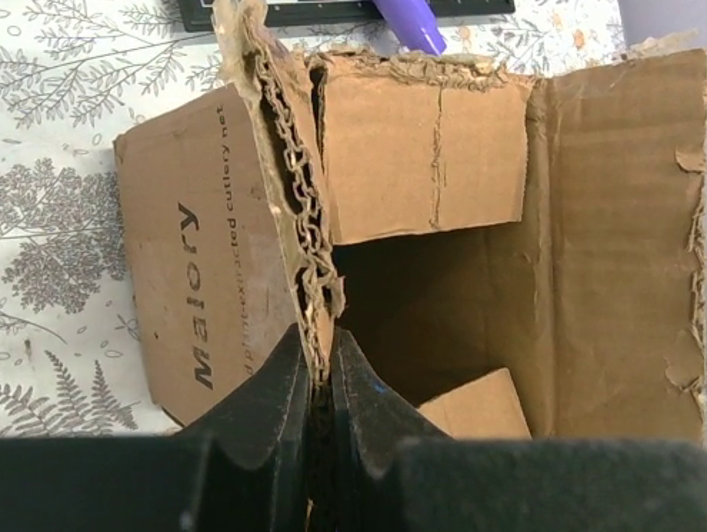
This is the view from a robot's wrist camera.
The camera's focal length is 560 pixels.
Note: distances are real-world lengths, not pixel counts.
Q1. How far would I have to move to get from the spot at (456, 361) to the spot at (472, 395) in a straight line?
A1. About 0.041 m apart.

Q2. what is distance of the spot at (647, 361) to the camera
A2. The camera is 0.199 m from the spot at (647, 361).

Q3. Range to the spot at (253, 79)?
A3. I'd estimate 0.101 m.

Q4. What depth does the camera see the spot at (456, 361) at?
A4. Somewhere near 0.259 m.

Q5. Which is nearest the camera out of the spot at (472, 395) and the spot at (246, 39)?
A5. The spot at (246, 39).

